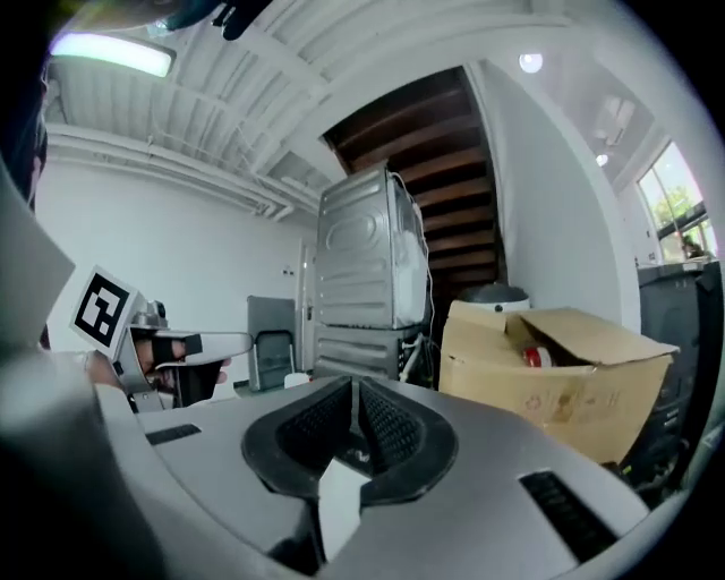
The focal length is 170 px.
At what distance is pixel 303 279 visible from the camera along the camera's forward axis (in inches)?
98.04

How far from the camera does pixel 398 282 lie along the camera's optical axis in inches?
27.87

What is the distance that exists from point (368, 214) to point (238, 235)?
1.847m

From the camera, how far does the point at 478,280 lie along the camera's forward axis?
1899 mm

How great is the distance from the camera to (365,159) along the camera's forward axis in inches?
53.61

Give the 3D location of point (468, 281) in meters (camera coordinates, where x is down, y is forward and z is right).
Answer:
(-0.104, 1.971, 1.361)

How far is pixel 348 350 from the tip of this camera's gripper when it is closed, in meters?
0.712

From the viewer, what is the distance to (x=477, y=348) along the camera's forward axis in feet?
1.291

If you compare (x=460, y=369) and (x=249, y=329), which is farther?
(x=249, y=329)

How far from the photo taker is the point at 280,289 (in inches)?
86.26

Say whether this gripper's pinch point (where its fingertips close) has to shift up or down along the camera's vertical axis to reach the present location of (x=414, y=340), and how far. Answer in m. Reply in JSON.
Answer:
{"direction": "down", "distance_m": 0.173}

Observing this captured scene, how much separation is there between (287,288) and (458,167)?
238.3 centimetres

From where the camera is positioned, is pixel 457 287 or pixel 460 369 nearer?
pixel 460 369

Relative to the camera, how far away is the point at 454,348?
374mm

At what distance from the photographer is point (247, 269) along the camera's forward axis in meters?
1.854

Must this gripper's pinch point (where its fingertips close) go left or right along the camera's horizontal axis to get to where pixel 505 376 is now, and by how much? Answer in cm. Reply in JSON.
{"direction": "right", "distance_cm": 26.5}

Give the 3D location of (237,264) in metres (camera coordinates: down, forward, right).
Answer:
(-0.297, 1.755, -1.459)

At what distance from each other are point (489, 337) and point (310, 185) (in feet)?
7.885

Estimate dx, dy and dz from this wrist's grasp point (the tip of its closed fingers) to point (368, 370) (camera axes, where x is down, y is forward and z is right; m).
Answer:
(0.301, 0.597, 0.040)

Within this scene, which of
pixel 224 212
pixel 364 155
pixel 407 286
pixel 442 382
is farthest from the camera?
pixel 224 212

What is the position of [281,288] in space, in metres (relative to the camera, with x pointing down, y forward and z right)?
(-0.019, 2.209, -1.084)

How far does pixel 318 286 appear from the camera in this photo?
934 mm

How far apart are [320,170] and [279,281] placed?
146.5 cm

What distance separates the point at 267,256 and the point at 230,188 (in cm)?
94.5

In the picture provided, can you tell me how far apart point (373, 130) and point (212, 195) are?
6.272 feet

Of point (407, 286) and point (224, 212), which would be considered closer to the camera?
point (407, 286)

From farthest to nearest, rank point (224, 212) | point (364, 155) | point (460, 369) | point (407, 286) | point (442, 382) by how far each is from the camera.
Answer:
point (224, 212)
point (364, 155)
point (407, 286)
point (442, 382)
point (460, 369)
